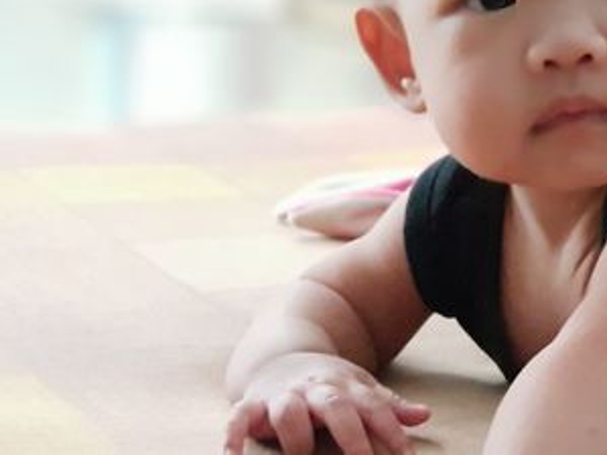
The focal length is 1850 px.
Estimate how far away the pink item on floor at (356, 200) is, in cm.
122.1
